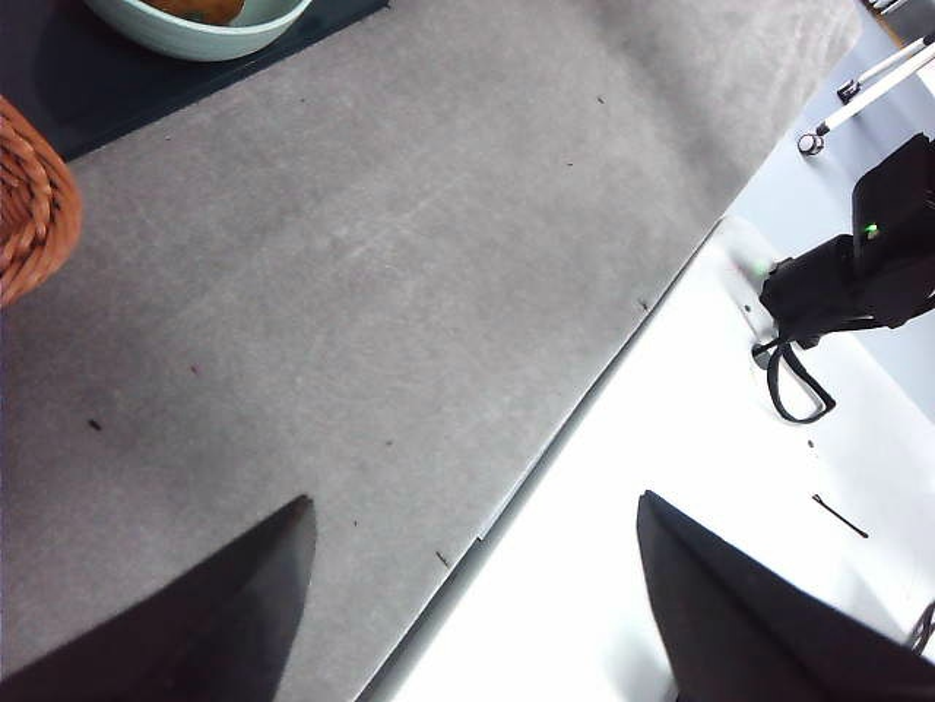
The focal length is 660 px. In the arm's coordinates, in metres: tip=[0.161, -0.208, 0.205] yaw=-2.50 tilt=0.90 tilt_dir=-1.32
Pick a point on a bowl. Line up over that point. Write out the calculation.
Bowl: at (192, 29)
Where the gripper would land: (285, 603)
Gap right in the image ≈ -0.079 m
Gap up in the image ≈ 0.221 m
Image right, in the arm's axes = (cos(yaw), sin(yaw)) = (cos(-2.50), sin(-2.50)) = (-0.801, -0.598)
Image up, in the arm's axes = (-sin(yaw), cos(yaw)) = (0.598, -0.801)
Move = gap right × image right + gap up × image up = -0.079 × (-0.801, -0.598) + 0.221 × (0.598, -0.801) = (0.195, -0.130) m
Target = tip + move = (0.161, -0.208) + (0.195, -0.130) = (0.356, -0.338) m
Distance to move = √(0.195² + (-0.130)²) = 0.234 m
Lined up already (within 0.02 m)? 0.234 ≥ 0.02, so no
